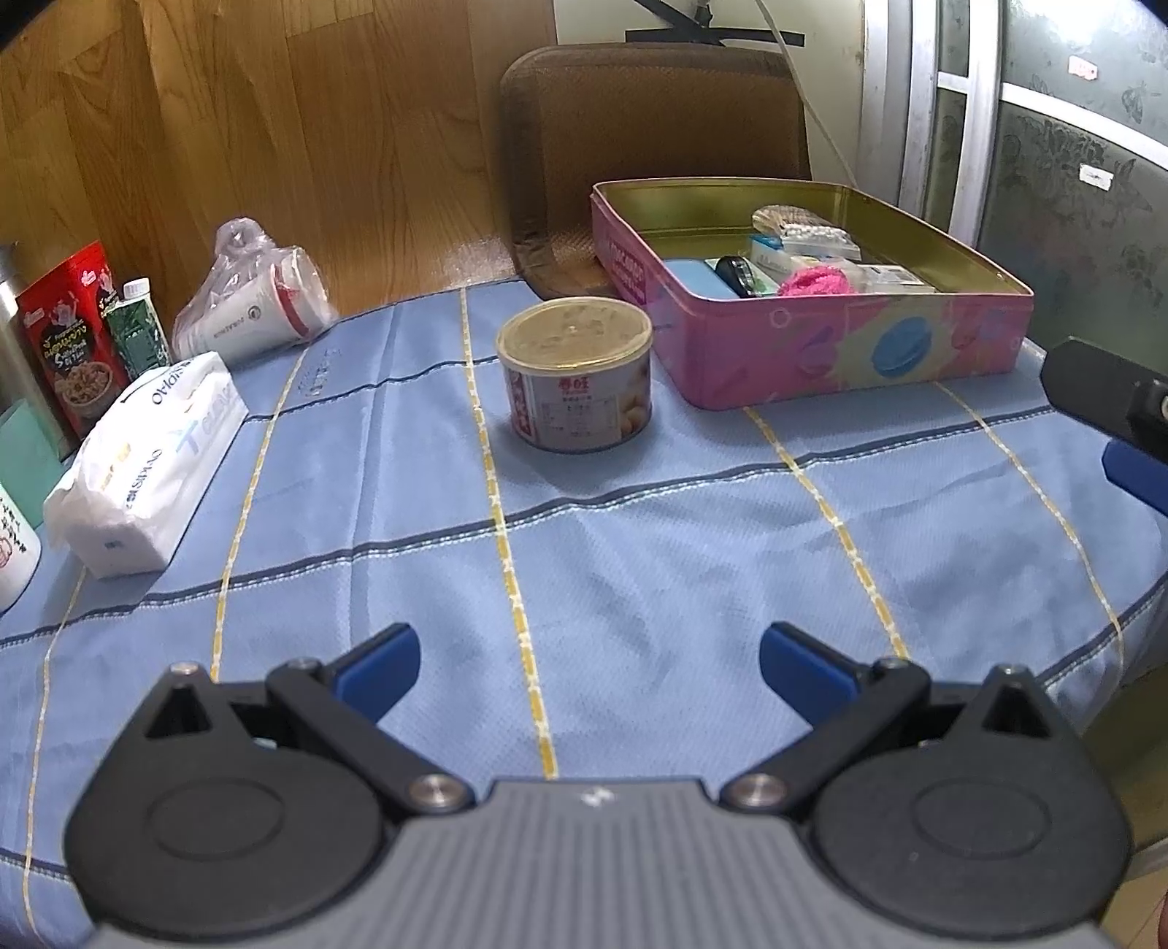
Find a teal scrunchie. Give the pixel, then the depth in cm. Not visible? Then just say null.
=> null
Locate the white tissue pack and estimate the distance from the camera (cm). Not visible? Then just say null.
=> (147, 460), 23.7 cm
Give the pixel coordinates of a pink tin box. Not visible? Then just say null.
=> (839, 350)
Grasp planning: width of the round snack can (cm)? Just the number. Not visible? Then just say null.
=> 7.4
Find the bagged cup. Give the pixel, then the depth in cm. Not visible? Then just say null.
=> (252, 298), 38.8 cm
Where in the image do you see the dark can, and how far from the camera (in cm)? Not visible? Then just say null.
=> null
